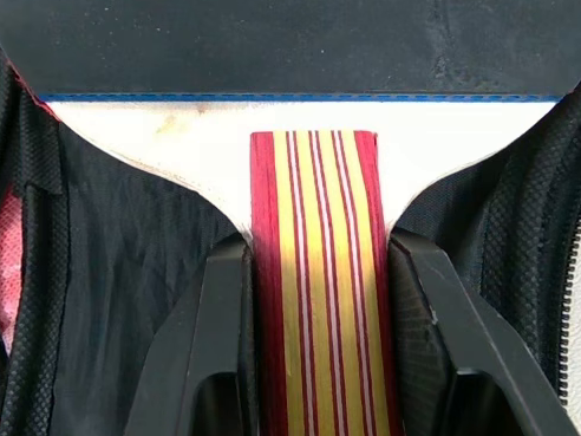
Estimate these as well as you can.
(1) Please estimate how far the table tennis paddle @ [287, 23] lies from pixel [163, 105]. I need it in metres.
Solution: I'd say 0.031 m.
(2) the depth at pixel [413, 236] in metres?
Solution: Approximately 0.090 m.
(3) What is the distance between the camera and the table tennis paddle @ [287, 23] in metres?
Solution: That's 0.095 m.
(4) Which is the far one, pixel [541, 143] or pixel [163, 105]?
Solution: That would be pixel [541, 143].
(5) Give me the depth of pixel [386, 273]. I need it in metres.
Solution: Roughly 0.085 m from the viewpoint.
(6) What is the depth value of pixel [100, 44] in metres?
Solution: I'd say 0.092 m.
